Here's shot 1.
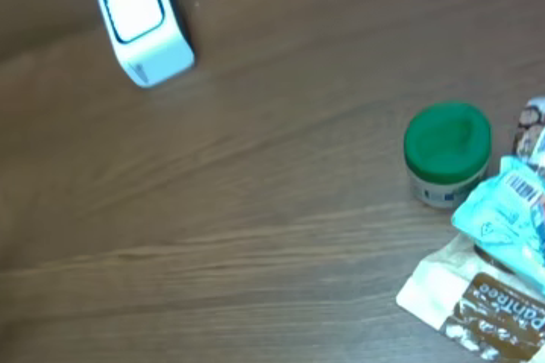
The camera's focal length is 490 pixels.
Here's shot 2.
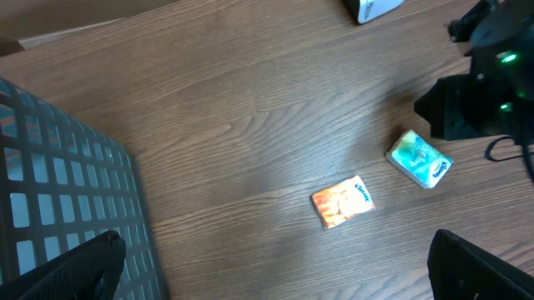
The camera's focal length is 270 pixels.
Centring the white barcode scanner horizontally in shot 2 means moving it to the left.
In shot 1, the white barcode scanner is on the left.
